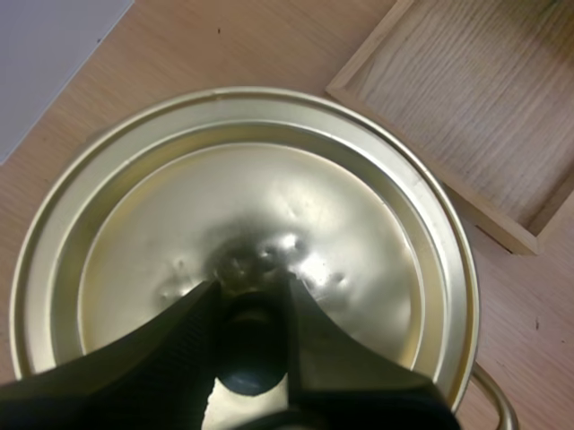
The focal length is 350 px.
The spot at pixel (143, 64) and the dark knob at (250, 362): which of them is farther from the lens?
I'd go with the spot at pixel (143, 64).
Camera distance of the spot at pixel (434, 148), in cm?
22.4 centimetres from the camera.
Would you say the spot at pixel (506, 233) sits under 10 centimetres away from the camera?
no
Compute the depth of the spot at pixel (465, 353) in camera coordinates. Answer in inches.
5.5 inches from the camera.
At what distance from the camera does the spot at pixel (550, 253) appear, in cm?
Depth: 22.8 centimetres.
